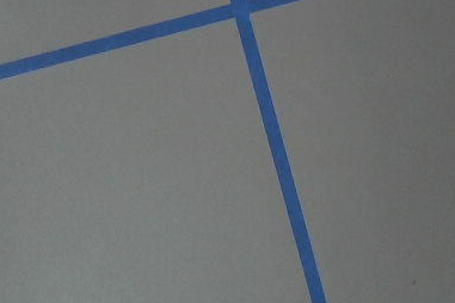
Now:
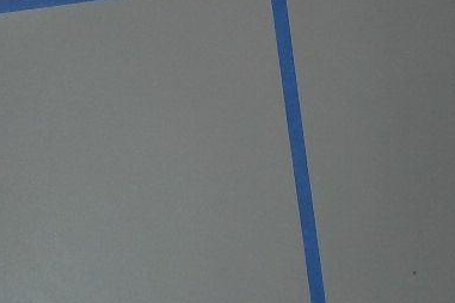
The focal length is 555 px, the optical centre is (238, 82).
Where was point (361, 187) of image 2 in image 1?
[351, 209]
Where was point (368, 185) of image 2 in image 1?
[357, 206]
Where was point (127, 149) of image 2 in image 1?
[120, 201]
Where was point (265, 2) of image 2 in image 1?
[235, 43]
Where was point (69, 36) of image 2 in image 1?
[50, 99]
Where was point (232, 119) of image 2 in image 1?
[218, 160]
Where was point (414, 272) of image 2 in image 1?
[413, 284]
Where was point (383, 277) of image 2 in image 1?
[384, 292]
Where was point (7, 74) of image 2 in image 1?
out of view
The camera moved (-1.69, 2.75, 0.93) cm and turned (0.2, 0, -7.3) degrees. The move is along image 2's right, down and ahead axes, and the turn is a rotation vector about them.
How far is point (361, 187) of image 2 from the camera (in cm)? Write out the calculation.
Match in image 1: (351, 209)
Lens distortion: small
Corrected for the turn = (351, 209) rotated by (-0.2, 0, 7.3) degrees = (334, 224)
Parallax in y = 224 - 187 = 37 px
Pixels from centre = 224 - 82 = 142 px
Depth = (focal length · move down - pixels from centre · move ahead) / parallax = (555 · 2.75 - 142 · 0.93) / 37 = (1526.25 - 132.06) / 37 = 1394.19 / 37 = 37.7 cm
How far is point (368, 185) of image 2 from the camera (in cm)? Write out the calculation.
Match in image 1: (357, 206)
Lens distortion: small
Corrected for the turn = (357, 206) rotated by (-0.2, 0, 7.3) degrees = (340, 222)
Parallax in y = 222 - 185 = 37 px
Pixels from centre = 222 - 82 = 140 px
Depth = (focal length · move down - pixels from centre · move ahead) / parallax = (555 · 2.75 - 140 · 0.93) / 37 = (1526.25 - 130.2) / 37 = 1396.05 / 37 = 37.7 cm
